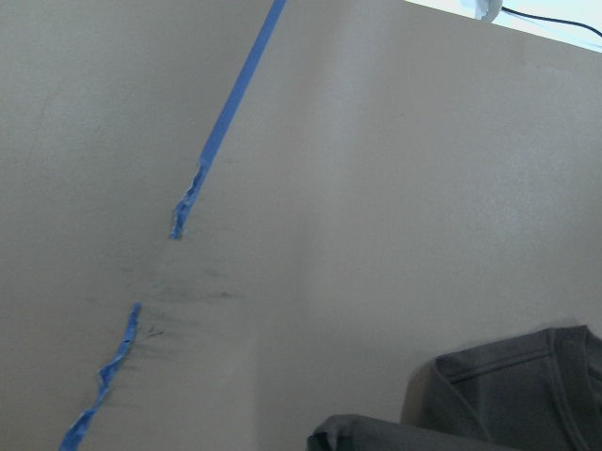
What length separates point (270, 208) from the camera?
290 millimetres

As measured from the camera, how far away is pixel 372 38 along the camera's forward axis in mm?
351

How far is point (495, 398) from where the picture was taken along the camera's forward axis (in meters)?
0.248

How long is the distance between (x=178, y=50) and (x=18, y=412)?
26.5cm

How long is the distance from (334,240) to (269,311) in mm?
62

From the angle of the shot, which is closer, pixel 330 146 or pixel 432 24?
pixel 330 146

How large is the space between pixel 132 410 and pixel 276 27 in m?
0.292

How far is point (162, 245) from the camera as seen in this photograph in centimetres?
27.6

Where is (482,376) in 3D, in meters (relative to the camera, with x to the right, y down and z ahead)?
(0.104, 0.086, 0.253)

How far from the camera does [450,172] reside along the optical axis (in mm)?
306

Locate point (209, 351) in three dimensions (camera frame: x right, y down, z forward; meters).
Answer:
(-0.053, 0.072, 0.253)

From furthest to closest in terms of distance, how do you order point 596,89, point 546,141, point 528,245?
point 596,89, point 546,141, point 528,245

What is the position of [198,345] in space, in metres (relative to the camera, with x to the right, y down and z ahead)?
(-0.060, 0.068, 0.254)

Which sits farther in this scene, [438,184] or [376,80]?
[376,80]

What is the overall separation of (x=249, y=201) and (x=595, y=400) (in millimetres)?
238

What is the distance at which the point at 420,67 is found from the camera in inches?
13.44

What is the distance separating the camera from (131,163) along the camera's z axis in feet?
0.979

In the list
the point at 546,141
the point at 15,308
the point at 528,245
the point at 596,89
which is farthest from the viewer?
the point at 596,89

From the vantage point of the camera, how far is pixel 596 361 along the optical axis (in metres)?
0.258

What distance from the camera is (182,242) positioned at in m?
0.278

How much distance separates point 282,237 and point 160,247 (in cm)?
7.7

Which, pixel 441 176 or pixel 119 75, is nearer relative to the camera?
pixel 441 176
